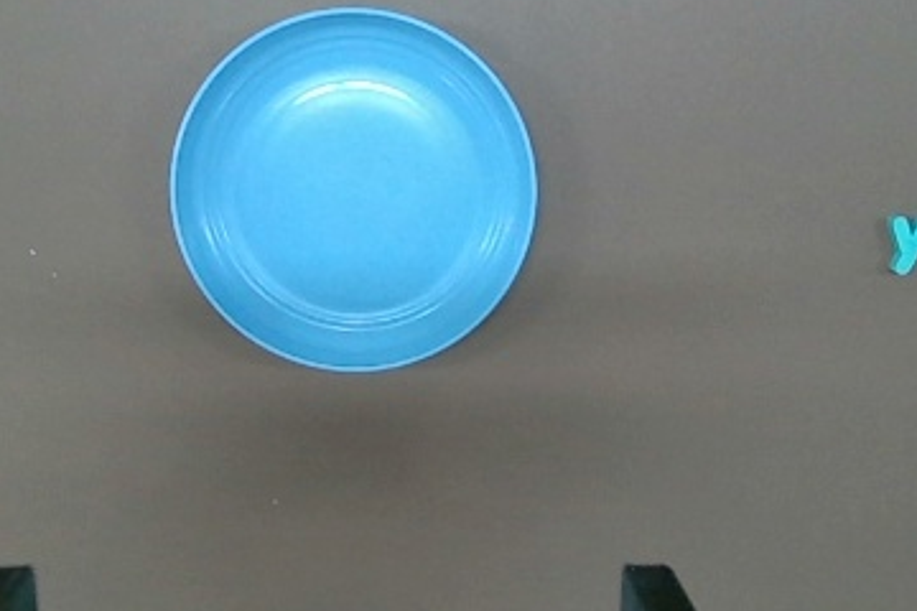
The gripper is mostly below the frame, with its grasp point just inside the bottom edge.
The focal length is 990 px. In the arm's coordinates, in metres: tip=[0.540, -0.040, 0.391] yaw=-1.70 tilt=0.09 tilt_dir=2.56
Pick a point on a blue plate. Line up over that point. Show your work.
Blue plate: at (350, 159)
Spot straight below the gripper: (404, 208)
Error right in the image ≈ -0.030 m
Error up in the image ≈ 0.027 m
Image right, in the arm's axes = (cos(yaw), sin(yaw)) = (cos(-1.70), sin(-1.70)) = (-0.129, -0.992)
Image up, in the arm's axes = (-sin(yaw), cos(yaw)) = (0.992, -0.129)
Move = error right × image right + error up × image up = -0.030 × (-0.129, -0.992) + 0.027 × (0.992, -0.129) = (0.031, 0.026) m
Goal = tip + move = (0.540, -0.040) + (0.031, 0.026) = (0.571, -0.014) m
Distance to move = √(0.031² + 0.026²) = 0.040 m
Lined up before moving (within 0.02 m)? 0.040 ≥ 0.02, so no
